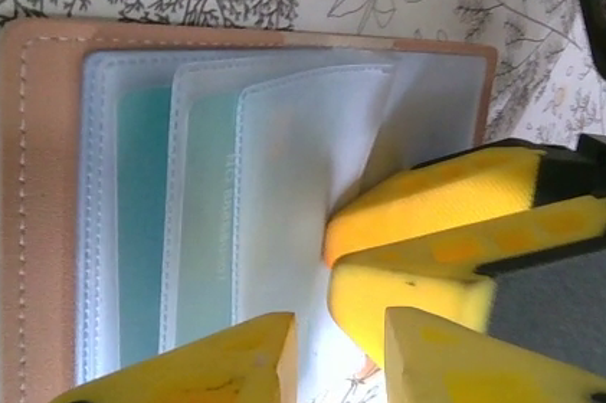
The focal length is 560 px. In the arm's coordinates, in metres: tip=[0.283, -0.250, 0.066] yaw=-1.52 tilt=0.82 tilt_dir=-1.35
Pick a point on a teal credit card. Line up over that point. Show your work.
Teal credit card: at (206, 232)
Where the gripper would land: (192, 245)
Offset right in the picture ≈ 0.003 m
Offset up in the picture ≈ 0.001 m
Picture right, in the arm's axes = (cos(yaw), sin(yaw)) = (cos(-1.52), sin(-1.52)) = (0.051, -0.999)
Picture up, in the arm's axes = (-sin(yaw), cos(yaw)) = (0.999, 0.051)
Move = offset right × picture right + offset up × picture up = 0.003 × (0.051, -0.999) + 0.001 × (0.999, 0.051) = (0.001, -0.003) m
Target = tip + move = (0.283, -0.250) + (0.001, -0.003) = (0.284, -0.253) m
Length of the move = √(0.001² + (-0.003)²) = 0.003 m
Lined up before the move (within 0.02 m)? 0.003 < 0.02, so yes
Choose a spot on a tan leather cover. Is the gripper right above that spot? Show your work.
Tan leather cover: at (41, 55)
Where the gripper would land: (192, 245)
Offset right in the picture ≈ -0.024 m
Offset up in the picture ≈ 0.045 m
Picture right, in the arm's axes = (cos(yaw), sin(yaw)) = (cos(-1.52), sin(-1.52)) = (0.051, -0.999)
Picture up, in the arm's axes = (-sin(yaw), cos(yaw)) = (0.999, 0.051)
Move = offset right × picture right + offset up × picture up = -0.024 × (0.051, -0.999) + 0.045 × (0.999, 0.051) = (0.044, 0.026) m
Target = tip + move = (0.283, -0.250) + (0.044, 0.026) = (0.327, -0.224) m
Length of the move = √(0.044² + 0.026²) = 0.051 m
Lined up (within 0.02 m)? 0.051 ≥ 0.02, so no
